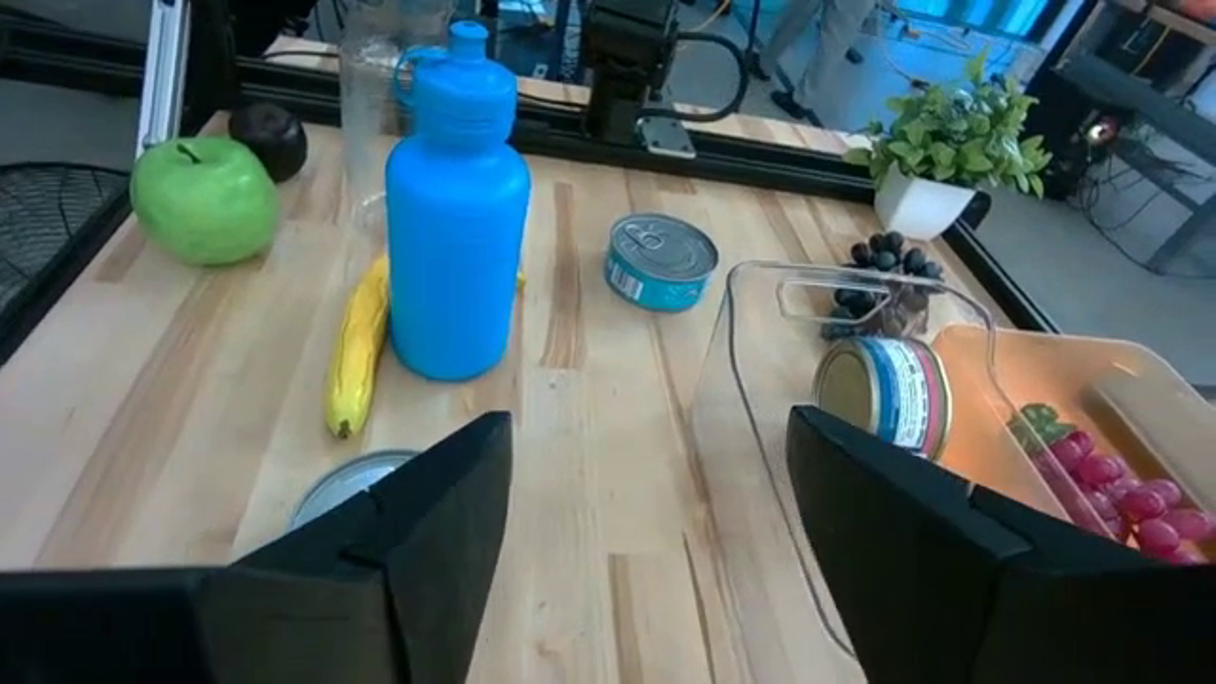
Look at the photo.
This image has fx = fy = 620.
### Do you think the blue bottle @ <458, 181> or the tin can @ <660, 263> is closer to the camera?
Pretty sure it's the blue bottle.

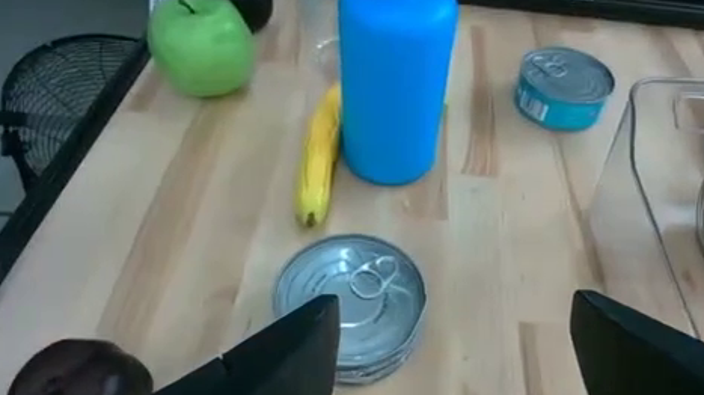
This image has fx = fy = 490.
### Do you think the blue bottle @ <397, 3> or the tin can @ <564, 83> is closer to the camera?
Pretty sure it's the blue bottle.

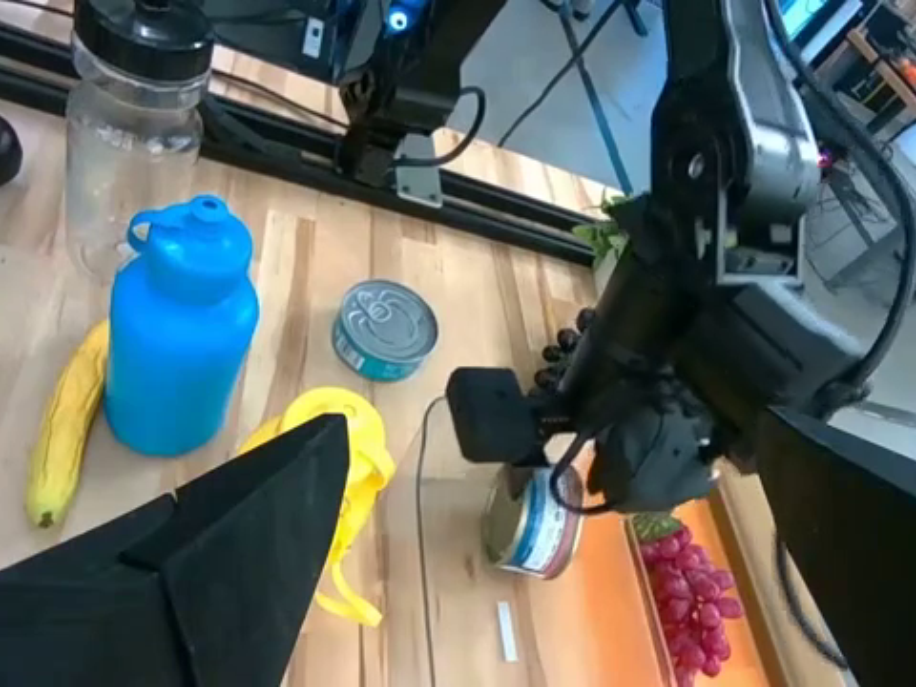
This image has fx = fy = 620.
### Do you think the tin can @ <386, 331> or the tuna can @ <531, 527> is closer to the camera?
Pretty sure it's the tuna can.

